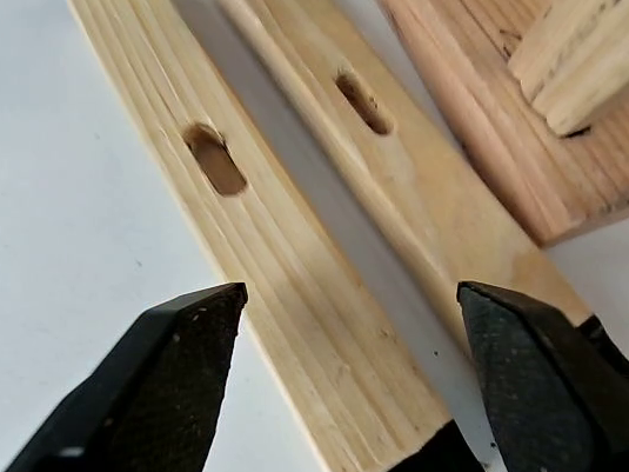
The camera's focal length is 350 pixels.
**Question:** Where along the depth axis is the outermost leg at (260, 233), counting from the camera (millimeters)?
**Answer:** 114

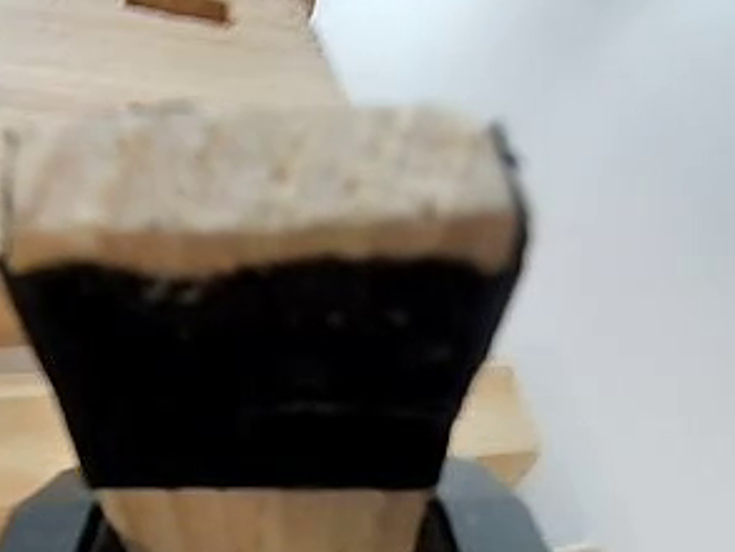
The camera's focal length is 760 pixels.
**Question:** Where along the depth axis is the spot at pixel (623, 41), counting from the camera (millimeters)?
**Answer:** 425

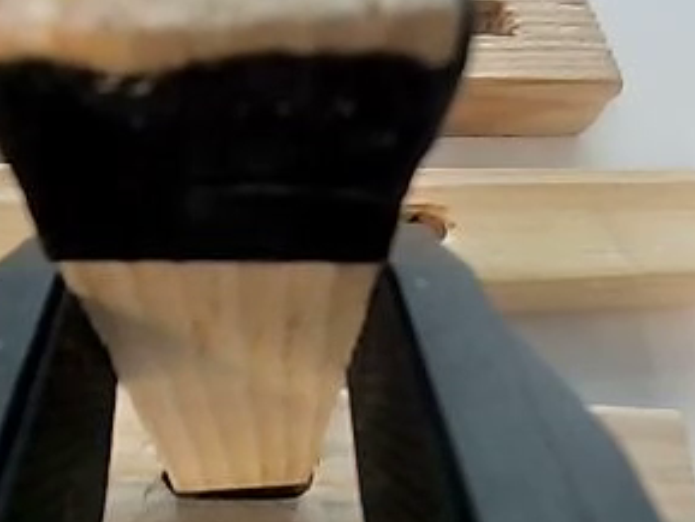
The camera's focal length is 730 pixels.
**Question:** Where along the depth axis is the short crossbar at (210, 364), counting from the camera (millimeters)?
**Answer:** 80

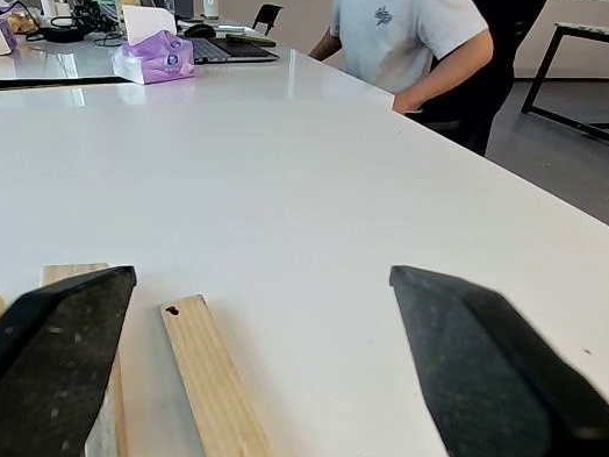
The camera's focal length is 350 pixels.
**Question:** Where along the depth axis is the spot at pixel (48, 26), counting from the camera (millimeters)?
**Answer:** 1041

